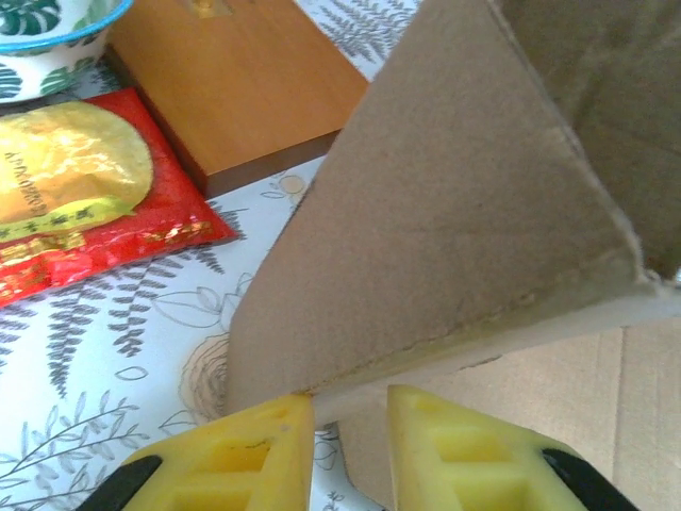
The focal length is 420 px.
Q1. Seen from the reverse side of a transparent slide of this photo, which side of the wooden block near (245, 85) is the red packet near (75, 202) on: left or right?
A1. right

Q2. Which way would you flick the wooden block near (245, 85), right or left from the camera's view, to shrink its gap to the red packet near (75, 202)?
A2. left

